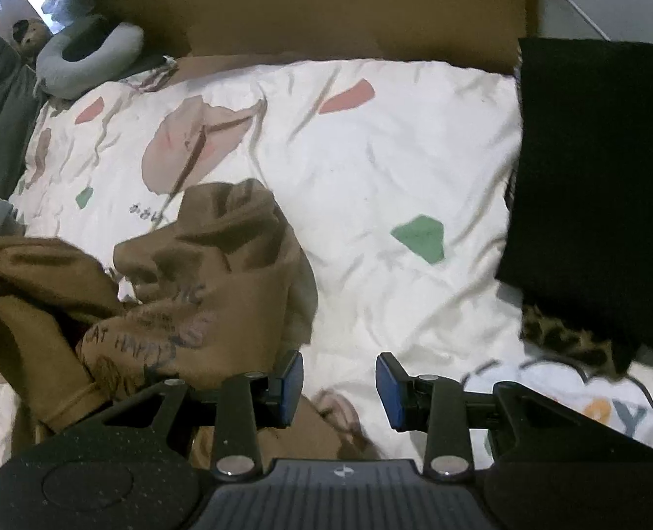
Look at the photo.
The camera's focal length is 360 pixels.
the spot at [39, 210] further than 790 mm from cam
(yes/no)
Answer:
no
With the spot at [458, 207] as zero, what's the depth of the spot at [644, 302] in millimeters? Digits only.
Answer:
-131
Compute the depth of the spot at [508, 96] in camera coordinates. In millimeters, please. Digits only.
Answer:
368
